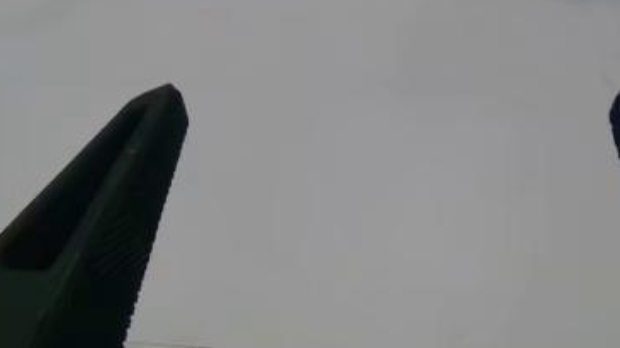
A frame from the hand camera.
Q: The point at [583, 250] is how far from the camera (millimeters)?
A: 268 mm
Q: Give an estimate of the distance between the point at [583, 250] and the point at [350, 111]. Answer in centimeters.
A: 15.3 cm
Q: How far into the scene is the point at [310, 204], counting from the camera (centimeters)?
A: 29.0 cm
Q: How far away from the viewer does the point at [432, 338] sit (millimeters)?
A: 239 mm
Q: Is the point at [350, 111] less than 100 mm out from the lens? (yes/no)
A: No
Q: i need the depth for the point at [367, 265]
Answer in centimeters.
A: 26.4 cm
